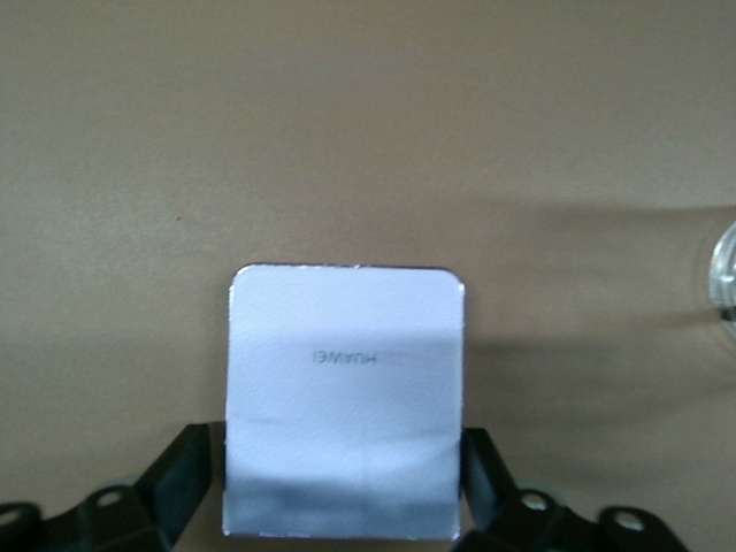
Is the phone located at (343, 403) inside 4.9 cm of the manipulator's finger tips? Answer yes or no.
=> yes
